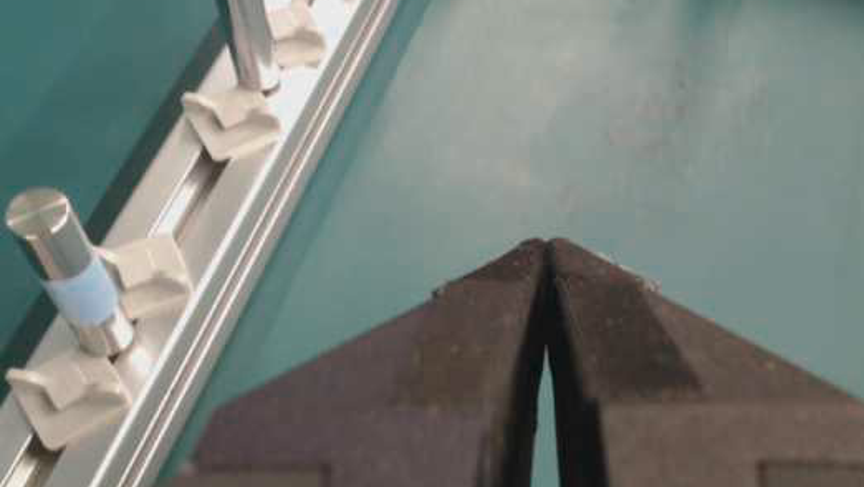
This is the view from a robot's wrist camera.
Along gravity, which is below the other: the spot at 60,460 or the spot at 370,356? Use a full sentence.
The one that's lower is the spot at 60,460.
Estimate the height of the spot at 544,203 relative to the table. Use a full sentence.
Measured up from the table, the spot at 544,203 is at 0.0 in.
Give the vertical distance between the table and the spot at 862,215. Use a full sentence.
Relative to the table, the height of the spot at 862,215 is 0.0 in.
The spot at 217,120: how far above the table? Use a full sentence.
Relative to the table, the height of the spot at 217,120 is 1.4 in.
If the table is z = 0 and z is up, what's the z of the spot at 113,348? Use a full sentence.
Relative to the table, the height of the spot at 113,348 is 1.4 in.
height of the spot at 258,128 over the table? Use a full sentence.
The spot at 258,128 is 1.3 in above the table.
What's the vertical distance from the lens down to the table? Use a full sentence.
The lens's height over the table is 9.8 in.
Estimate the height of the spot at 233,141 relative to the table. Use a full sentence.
Relative to the table, the height of the spot at 233,141 is 1.3 in.
